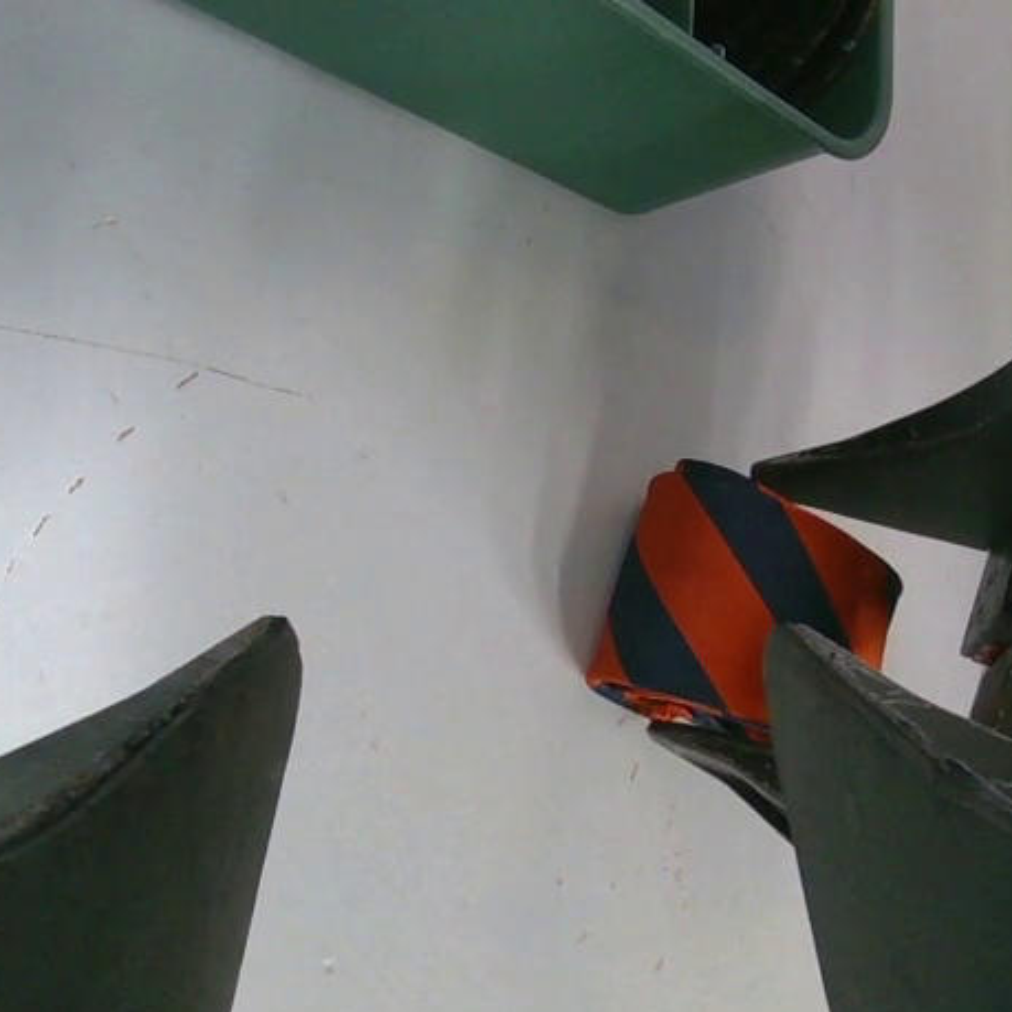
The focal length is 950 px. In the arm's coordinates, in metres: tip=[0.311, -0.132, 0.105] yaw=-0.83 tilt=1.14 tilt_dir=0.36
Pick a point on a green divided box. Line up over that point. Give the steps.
Green divided box: at (576, 82)
Going straight down, the gripper lands at: (266, 644)
Offset right in the picture ~ 0.051 m
Offset up in the picture ~ 0.137 m
Picture right, in the arm's axes = (cos(yaw), sin(yaw)) = (cos(-0.83), sin(-0.83)) = (0.675, -0.738)
Picture up, in the arm's axes = (-sin(yaw), cos(yaw)) = (0.738, 0.675)
Move = offset right * picture right + offset up * picture up = 0.051 * (0.675, -0.738) + 0.137 * (0.738, 0.675) = (0.136, 0.055) m
Goal = tip + move = (0.311, -0.132) + (0.136, 0.055) = (0.447, -0.077) m
Distance to move = sqrt(0.136**2 + 0.055**2) = 0.147 m
Lined up already (within 0.02 m)? 0.147 >= 0.02, so no
